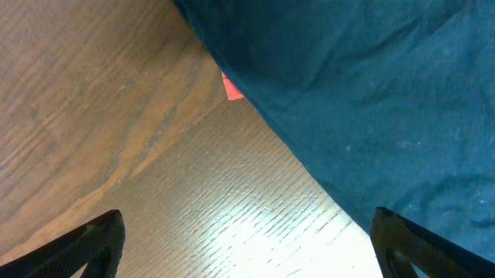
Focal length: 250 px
Relative to the jaws and in their own frame, the navy garment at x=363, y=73 is four inches to the right, one inch up and five inches forward.
